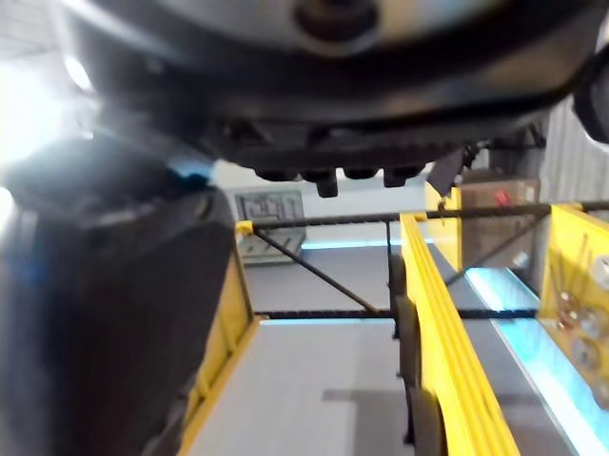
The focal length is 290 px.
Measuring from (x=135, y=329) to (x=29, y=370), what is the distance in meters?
0.017

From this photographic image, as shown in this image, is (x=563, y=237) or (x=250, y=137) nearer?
(x=250, y=137)

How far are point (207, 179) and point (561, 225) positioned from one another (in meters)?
1.079

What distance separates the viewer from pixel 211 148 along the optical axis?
0.064 metres

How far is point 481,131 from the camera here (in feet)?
0.198

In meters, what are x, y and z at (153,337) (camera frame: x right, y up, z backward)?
(-0.032, -0.022, -0.060)

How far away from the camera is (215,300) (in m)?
0.074

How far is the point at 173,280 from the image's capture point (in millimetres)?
61

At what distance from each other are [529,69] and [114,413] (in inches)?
3.99

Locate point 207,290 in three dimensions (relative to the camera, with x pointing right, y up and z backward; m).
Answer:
(-0.025, -0.014, -0.069)

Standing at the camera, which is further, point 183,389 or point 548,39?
point 183,389

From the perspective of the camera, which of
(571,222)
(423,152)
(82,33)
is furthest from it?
(571,222)

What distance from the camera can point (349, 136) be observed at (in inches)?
2.38

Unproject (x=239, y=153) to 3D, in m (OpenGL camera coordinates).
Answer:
(-0.016, 0.018, -0.066)

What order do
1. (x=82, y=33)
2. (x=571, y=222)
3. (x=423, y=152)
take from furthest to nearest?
(x=571, y=222), (x=423, y=152), (x=82, y=33)

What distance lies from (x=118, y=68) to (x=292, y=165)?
0.038 meters

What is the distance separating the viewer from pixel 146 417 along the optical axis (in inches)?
2.49

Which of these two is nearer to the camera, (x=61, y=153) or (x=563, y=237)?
(x=61, y=153)

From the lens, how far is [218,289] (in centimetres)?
7.4

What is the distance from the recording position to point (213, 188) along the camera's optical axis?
0.226 ft

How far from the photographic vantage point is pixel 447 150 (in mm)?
67
